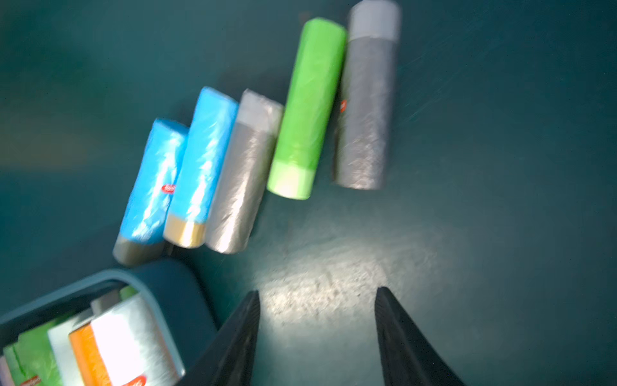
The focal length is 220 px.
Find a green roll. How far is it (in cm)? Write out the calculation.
Location: (318, 66)
Edges: (286, 103), (330, 113)
Apparent span = √((330 - 286)² + (113 - 103)²) = 45 px
Physical span ≈ 4.1 cm
Distance from the camera = focal length × physical span / apparent span = 220 × 4.1 / 45 = 20.0 cm
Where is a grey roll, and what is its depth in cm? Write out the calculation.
Location: (369, 71)
Edges: (342, 91), (393, 96)
Apparent span = √((393 - 342)² + (96 - 91)²) = 51 px
Physical span ≈ 4.4 cm
Distance from the camera = focal length × physical span / apparent span = 220 × 4.4 / 51 = 19.0 cm
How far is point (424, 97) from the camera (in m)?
0.210
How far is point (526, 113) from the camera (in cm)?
19.4
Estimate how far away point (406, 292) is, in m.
0.223
